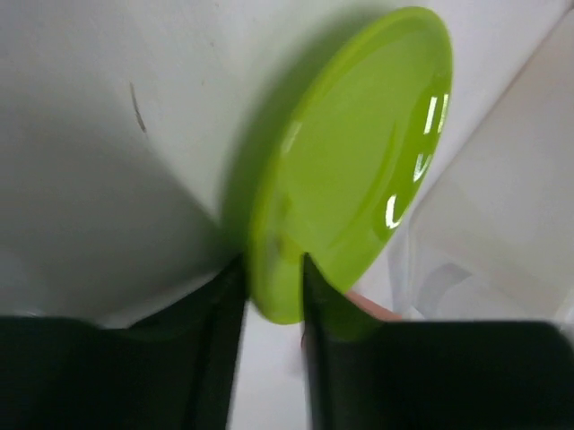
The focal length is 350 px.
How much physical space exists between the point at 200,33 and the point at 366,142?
10.3 cm

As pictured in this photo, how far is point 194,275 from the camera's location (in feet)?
0.436

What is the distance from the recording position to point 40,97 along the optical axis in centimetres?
7.1

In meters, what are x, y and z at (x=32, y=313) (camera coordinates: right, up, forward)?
(-0.067, -0.025, 0.092)

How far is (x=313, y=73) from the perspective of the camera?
129mm

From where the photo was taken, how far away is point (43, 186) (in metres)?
0.079

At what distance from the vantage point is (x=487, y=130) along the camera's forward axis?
0.326m

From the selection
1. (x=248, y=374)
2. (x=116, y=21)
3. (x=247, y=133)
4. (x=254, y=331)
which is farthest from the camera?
(x=248, y=374)

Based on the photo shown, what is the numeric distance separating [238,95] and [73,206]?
0.184ft

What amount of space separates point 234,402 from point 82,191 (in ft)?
0.590

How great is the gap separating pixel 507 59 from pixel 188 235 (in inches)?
13.00

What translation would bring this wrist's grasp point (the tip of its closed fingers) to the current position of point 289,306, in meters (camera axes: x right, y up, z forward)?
(0.007, -0.026, 0.022)

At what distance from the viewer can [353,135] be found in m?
0.159

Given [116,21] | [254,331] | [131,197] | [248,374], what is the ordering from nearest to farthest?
[116,21] → [131,197] → [254,331] → [248,374]

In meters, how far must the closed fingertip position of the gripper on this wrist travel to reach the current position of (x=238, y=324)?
0.038

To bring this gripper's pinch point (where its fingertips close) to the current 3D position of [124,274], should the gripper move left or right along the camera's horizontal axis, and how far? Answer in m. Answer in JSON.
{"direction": "left", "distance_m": 0.044}

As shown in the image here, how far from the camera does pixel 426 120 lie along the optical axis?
7.91 inches

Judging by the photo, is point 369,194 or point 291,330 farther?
point 291,330

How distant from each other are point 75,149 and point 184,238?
0.047m

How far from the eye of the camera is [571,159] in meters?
0.275

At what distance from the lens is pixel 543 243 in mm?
247

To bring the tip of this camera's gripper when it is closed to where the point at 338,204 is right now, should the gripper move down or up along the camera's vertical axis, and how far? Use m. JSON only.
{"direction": "up", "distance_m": 0.024}

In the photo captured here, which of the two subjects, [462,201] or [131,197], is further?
[462,201]

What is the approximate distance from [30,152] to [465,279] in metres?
0.322

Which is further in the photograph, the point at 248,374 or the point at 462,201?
the point at 462,201

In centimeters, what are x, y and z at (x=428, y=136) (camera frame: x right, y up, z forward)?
(8.4, 4.9, 20.9)

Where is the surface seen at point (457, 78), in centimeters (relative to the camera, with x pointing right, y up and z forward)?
(11.7, 9.6, 24.0)
